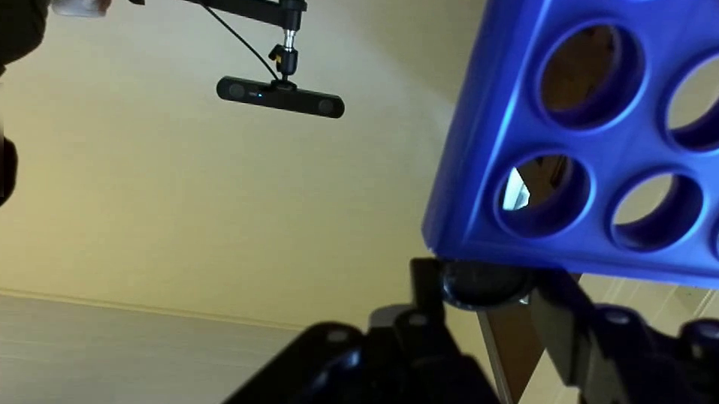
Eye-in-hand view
farther from lens, the blue rack at [649, 146] or point [462, 23]	Point [462, 23]
point [305, 277] camera range	225 centimeters
measured depth of point [442, 161]	15 centimeters
distance from camera to point [336, 151]	198 centimeters
point [118, 300] z-depth	228 centimeters
distance from camera to point [79, 70]	182 centimeters
